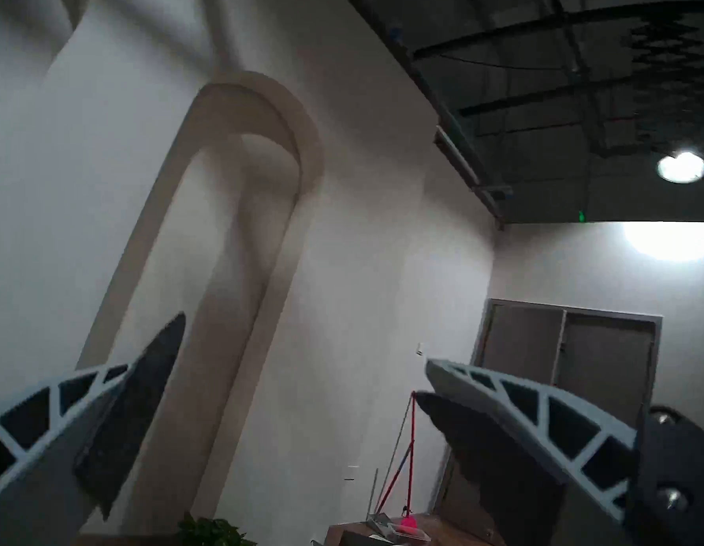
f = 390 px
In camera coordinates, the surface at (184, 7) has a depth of 135.0 centimetres.
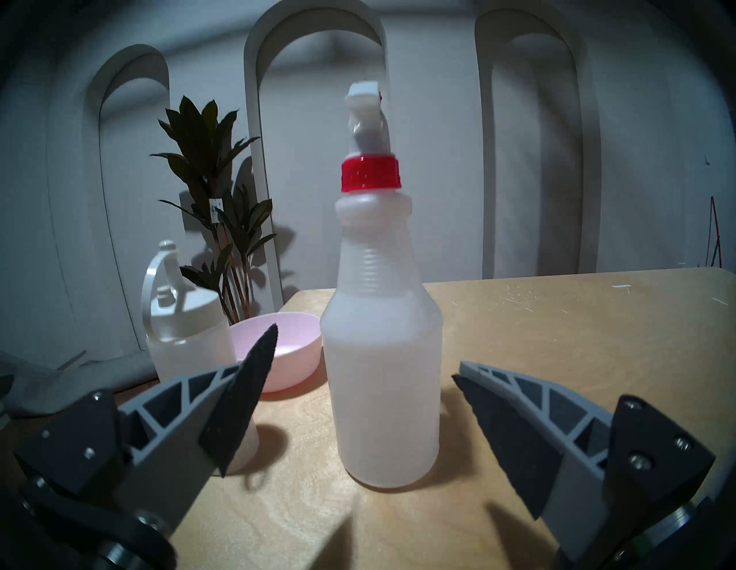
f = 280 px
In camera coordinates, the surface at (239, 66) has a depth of 136.7 centimetres.
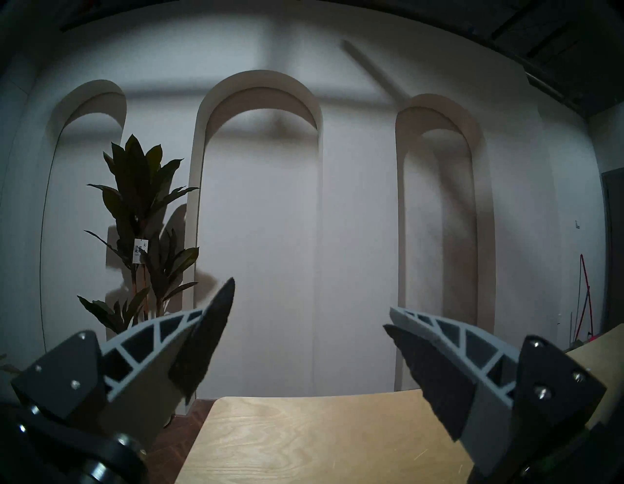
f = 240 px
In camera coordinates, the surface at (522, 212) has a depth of 163.5 centimetres.
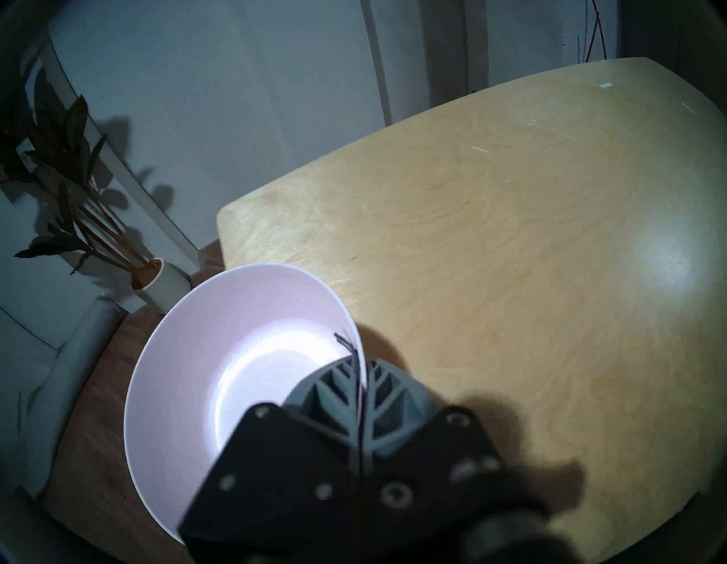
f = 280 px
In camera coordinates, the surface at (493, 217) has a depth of 23.6 centimetres.
